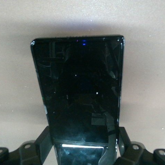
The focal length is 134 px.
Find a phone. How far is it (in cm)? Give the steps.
Pixel: (79, 89)
Endpoints: (43, 100), (120, 100)
Size in the image = 120 - 43 = 77 px
True size ~ 6.8 cm
Depth = focal length * true size / size in the image = 134 * 6.8 / 77 = 11.8 cm
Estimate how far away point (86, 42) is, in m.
0.10
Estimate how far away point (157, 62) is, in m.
0.15
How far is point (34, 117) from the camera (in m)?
0.18
